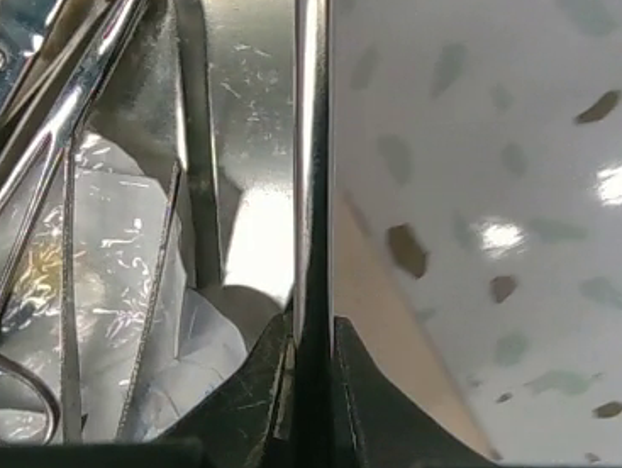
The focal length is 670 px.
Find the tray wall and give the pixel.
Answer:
(312, 90)

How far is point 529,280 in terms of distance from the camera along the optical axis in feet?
0.719

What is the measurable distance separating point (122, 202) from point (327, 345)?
0.254 ft

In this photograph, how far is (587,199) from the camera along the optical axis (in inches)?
8.09

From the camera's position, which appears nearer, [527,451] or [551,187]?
[551,187]

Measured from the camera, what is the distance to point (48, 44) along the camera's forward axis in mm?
160

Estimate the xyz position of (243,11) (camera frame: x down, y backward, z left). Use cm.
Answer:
(-5.1, -15.5, 1.6)

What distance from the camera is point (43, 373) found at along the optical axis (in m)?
0.184

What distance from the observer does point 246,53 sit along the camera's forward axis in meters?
0.158

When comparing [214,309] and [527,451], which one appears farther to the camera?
[527,451]

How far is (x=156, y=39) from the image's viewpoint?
0.159 meters

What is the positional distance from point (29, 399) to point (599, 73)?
0.189 metres

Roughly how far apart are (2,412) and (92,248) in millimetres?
61

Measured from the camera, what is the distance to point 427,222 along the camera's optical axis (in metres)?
0.222

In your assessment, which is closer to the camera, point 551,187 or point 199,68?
point 199,68

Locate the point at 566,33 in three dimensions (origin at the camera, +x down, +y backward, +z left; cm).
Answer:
(-5.8, -19.1, -7.3)

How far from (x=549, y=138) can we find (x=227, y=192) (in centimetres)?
10.1

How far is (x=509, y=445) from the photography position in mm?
242
